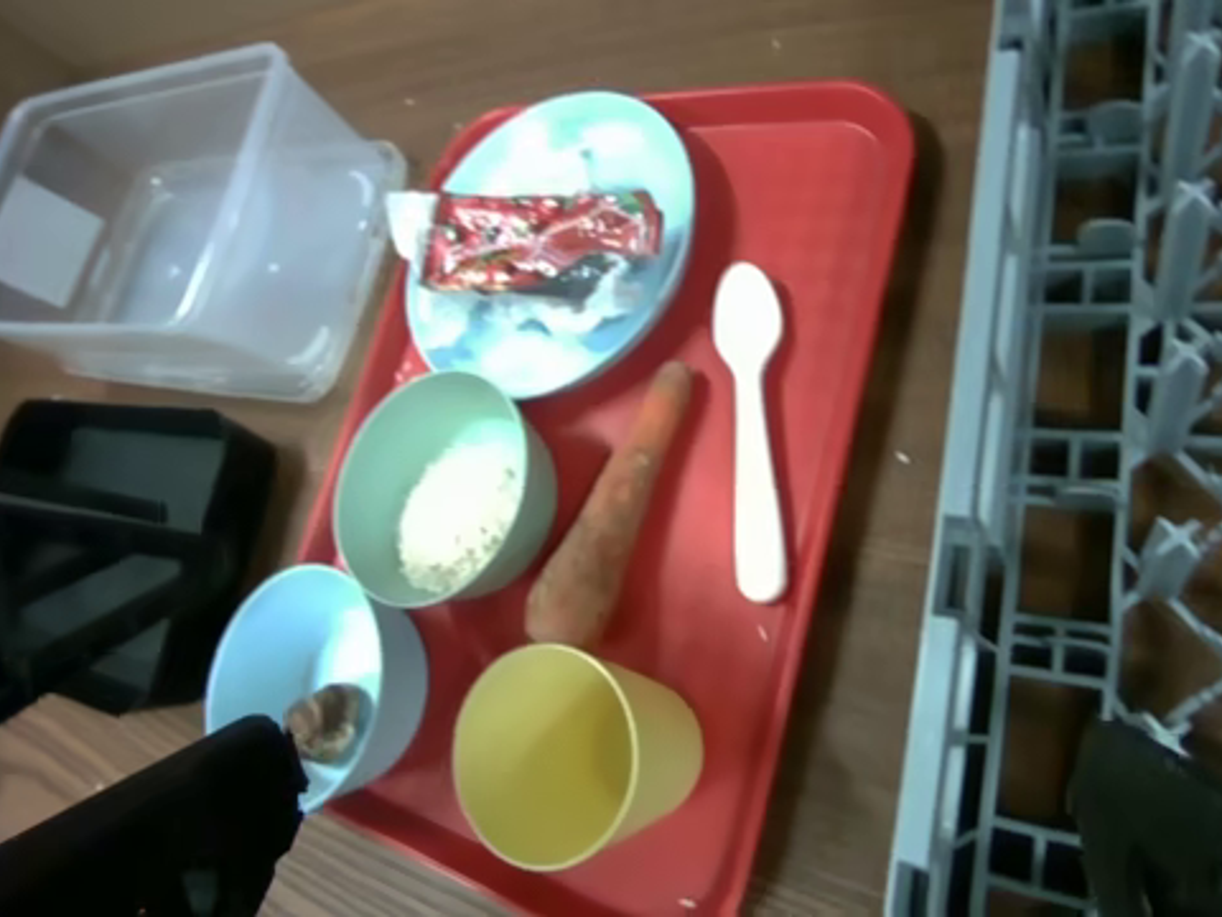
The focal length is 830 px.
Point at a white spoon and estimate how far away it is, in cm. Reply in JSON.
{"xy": [749, 304], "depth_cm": 39.3}
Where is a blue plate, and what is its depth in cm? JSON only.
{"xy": [591, 141], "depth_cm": 45.2}
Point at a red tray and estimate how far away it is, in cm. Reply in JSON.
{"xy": [800, 149], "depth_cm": 41.9}
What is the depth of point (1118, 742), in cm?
8.6
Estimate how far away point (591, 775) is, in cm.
33.8
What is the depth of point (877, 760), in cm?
32.2
